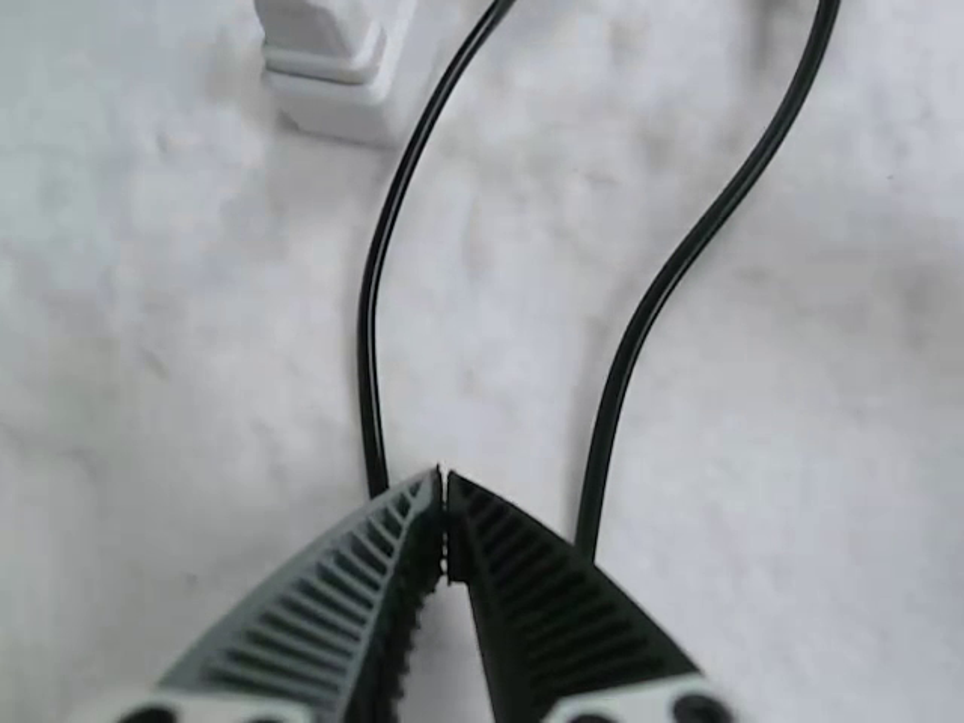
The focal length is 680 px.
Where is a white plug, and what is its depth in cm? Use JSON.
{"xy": [347, 68], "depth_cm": 13.3}
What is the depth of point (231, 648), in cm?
8.3
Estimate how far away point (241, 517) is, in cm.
14.9
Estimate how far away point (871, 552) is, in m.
0.13
